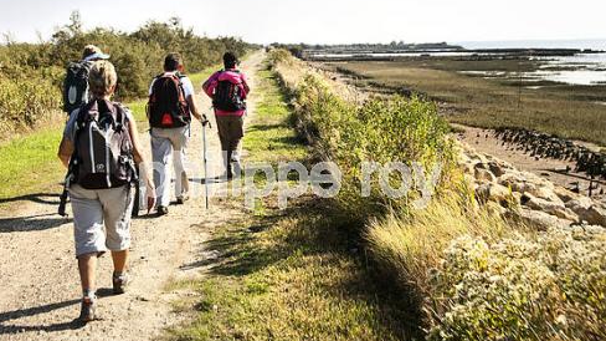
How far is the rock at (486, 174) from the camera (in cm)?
954.3
